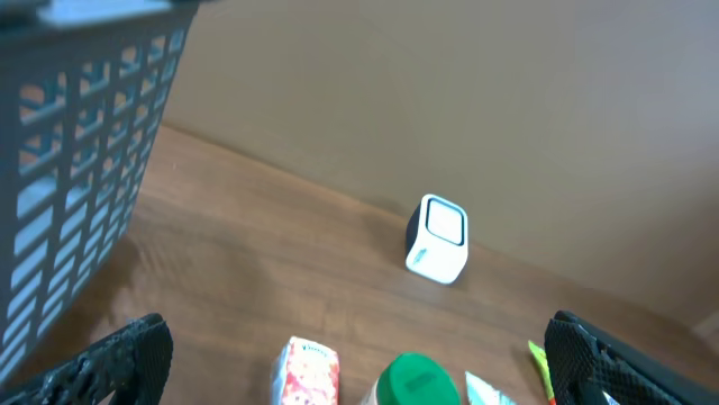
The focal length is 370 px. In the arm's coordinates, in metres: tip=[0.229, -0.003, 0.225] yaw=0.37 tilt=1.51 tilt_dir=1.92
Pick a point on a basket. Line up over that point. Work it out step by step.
Basket: at (91, 51)
Where the gripper would land: below the image
Error right in the image ≈ -0.130 m
Error up in the image ≈ 0.102 m
Image right, in the arm's axes = (cos(yaw), sin(yaw)) = (cos(0.37), sin(0.37)) = (0.932, 0.362)
Image up, in the arm's axes = (-sin(yaw), cos(yaw)) = (-0.362, 0.932)
Move = error right × image right + error up × image up = -0.130 × (0.932, 0.362) + 0.102 × (-0.362, 0.932) = (-0.158, 0.048) m
Goal = tip + move = (0.229, -0.003) + (-0.158, 0.048) = (0.071, 0.045) m
Distance to move = √((-0.158)² + 0.048²) = 0.165 m
Lined up to begin with (within 0.02 m)? 0.165 ≥ 0.02, so no
